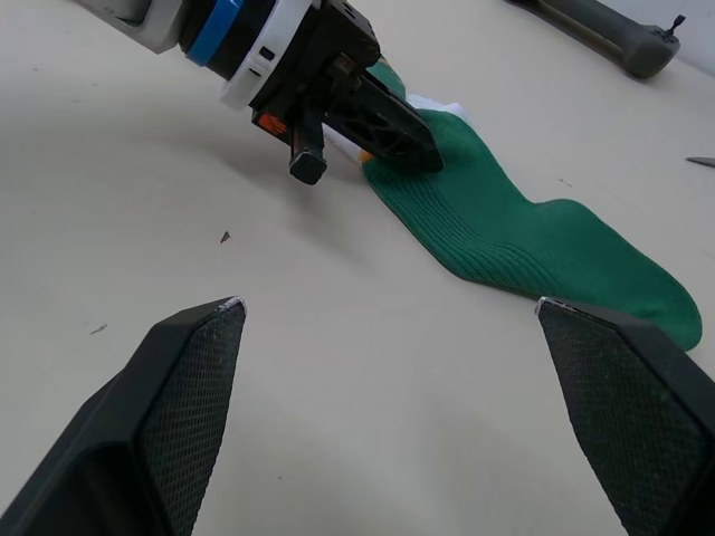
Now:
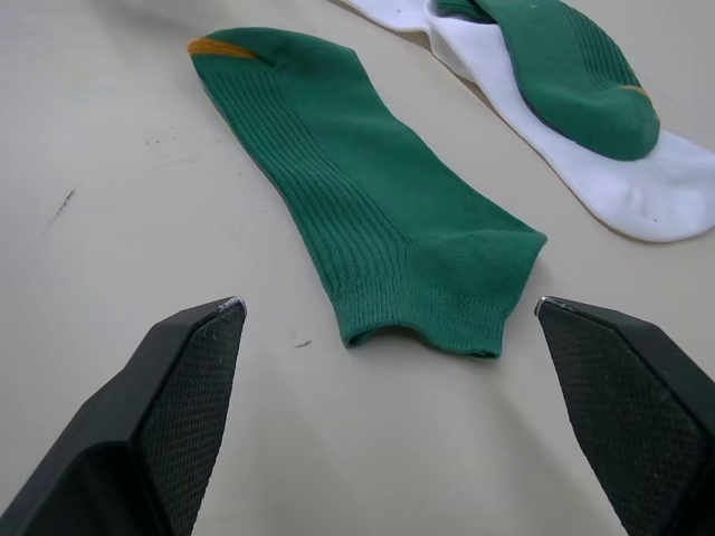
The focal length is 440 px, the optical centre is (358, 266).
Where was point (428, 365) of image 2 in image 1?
hidden
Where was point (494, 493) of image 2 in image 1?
[309, 402]
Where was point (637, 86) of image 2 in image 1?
[380, 58]
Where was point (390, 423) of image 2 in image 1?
hidden
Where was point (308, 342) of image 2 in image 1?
[106, 325]
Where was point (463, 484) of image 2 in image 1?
[281, 404]
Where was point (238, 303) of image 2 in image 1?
on the gripper
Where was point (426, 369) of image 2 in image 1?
hidden
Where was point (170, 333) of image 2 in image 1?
on the gripper
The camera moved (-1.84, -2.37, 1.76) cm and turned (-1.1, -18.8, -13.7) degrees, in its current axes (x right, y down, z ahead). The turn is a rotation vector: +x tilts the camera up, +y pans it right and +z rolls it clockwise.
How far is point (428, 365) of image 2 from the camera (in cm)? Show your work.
Match in image 1: hidden, so can't triangulate
Depth ≈ 15.0 cm
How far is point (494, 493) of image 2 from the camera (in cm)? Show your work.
Match in image 1: (309, 402)
Lens distortion: small
Corrected for the turn = (309, 402) rotated by (1.1, 18.8, 13.7) degrees = (423, 395)
Shift in y = 395 - 493 = -98 px
Pixels from centre = 395 - 266 = 129 px
Depth = (focal length * move down - pixels from centre * move ahead) / shift = (440 * (-2.37) - 129 * 1.76) / (-98) = (-1042.8 - 227.04) / (-98) = -1269.84 / (-98) = 13.0 cm
